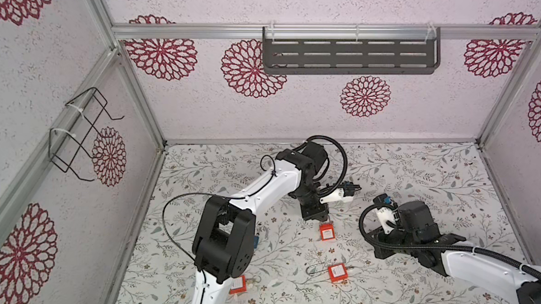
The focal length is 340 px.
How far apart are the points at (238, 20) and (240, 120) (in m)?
0.362
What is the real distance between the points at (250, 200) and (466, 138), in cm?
98.2
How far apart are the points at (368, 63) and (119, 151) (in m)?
0.777
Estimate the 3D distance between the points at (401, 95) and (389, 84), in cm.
6.1
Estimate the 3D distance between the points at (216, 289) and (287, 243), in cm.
39.5
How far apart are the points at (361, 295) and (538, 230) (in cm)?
58.1
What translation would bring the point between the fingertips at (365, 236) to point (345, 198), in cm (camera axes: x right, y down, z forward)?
-5.9, -10.3, -3.6
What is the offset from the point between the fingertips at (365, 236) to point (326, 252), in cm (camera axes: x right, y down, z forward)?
-10.2, 5.5, 5.0
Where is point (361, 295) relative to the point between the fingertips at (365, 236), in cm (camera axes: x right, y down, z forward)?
-1.7, 15.0, -2.9
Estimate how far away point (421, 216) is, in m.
0.715
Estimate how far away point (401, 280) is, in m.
0.913
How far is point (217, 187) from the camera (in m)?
1.107
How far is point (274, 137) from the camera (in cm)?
126.3
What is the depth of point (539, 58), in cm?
98.6
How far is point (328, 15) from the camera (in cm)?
92.9
